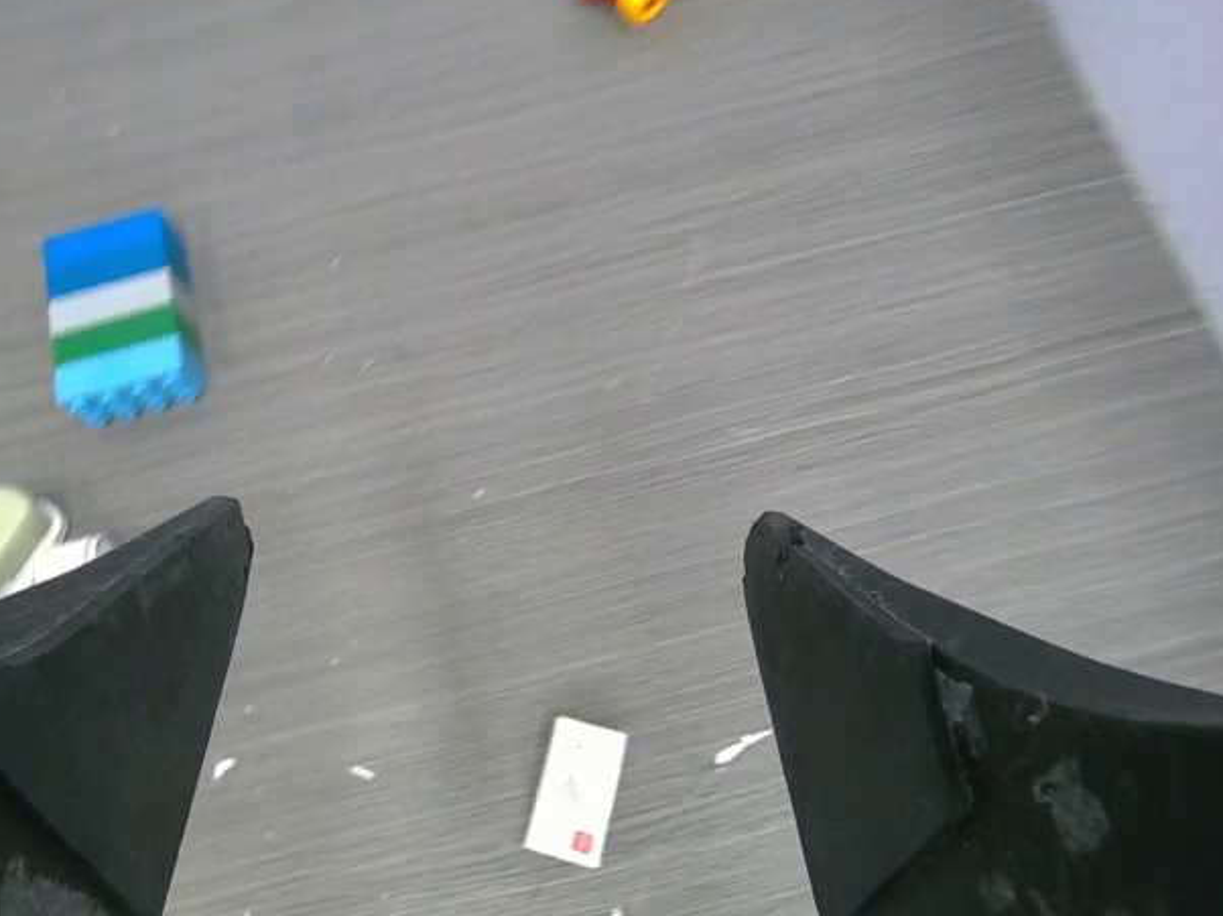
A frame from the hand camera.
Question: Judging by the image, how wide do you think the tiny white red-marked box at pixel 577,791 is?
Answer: 33 mm

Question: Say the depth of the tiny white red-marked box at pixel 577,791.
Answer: 368 mm

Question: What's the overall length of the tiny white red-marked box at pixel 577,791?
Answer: 55 mm

